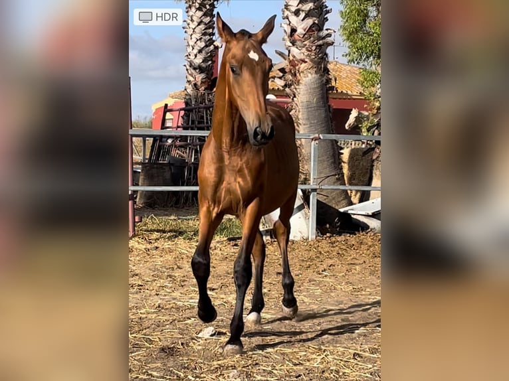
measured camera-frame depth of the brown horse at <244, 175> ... 423 cm
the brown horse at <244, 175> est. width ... 57 cm
